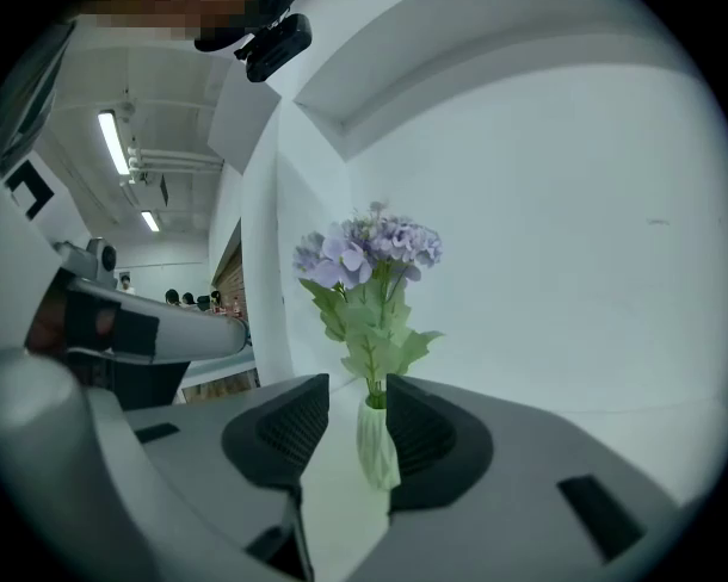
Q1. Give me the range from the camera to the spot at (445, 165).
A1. 284 mm

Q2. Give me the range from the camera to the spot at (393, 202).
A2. 373 mm

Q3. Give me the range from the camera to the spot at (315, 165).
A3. 387 mm

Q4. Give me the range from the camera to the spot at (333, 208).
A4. 419 mm

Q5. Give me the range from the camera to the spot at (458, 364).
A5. 301 mm

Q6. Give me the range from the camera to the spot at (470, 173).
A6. 258 mm

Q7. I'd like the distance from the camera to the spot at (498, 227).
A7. 247 mm

